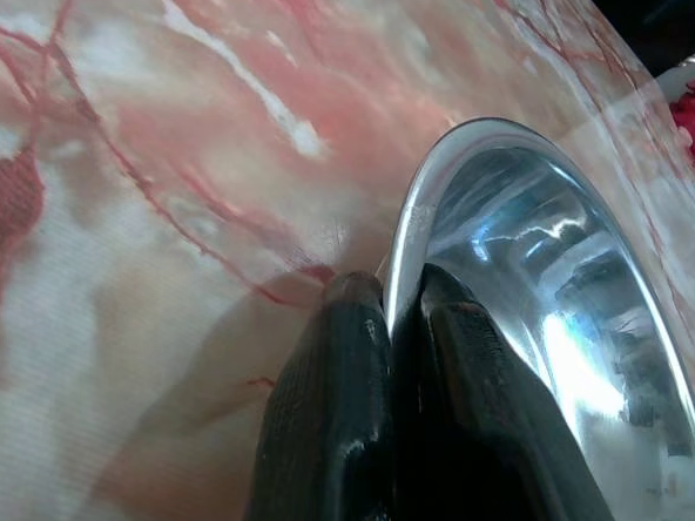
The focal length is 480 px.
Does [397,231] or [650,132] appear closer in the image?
[397,231]

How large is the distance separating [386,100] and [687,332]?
0.275 m

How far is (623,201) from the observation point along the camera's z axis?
364 millimetres

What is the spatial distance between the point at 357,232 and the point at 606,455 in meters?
0.128

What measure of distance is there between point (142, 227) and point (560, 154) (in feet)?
0.444

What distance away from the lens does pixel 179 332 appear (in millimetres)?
111

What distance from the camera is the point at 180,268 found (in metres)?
0.119

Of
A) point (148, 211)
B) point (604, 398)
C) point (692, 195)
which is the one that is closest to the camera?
point (148, 211)

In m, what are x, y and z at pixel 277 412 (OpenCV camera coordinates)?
(-0.010, 0.021, 0.066)

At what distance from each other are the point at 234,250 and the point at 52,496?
2.65 inches

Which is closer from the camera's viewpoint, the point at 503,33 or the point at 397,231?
the point at 397,231

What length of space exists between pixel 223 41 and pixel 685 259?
0.413 metres

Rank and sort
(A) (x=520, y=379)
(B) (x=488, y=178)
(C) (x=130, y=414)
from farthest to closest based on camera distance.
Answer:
1. (B) (x=488, y=178)
2. (C) (x=130, y=414)
3. (A) (x=520, y=379)

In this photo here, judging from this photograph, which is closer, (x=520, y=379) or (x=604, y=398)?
(x=520, y=379)

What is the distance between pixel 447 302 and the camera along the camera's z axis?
77 millimetres

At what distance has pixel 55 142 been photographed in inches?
4.53

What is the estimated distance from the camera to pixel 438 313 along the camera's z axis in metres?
0.075

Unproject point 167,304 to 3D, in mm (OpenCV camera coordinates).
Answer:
(-42, 10, 112)

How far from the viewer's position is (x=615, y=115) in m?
0.465

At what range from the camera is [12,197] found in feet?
0.340

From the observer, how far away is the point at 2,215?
3.97 inches

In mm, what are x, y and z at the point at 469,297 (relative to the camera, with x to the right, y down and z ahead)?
(20, 6, 81)

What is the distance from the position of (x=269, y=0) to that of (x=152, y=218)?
0.395 feet
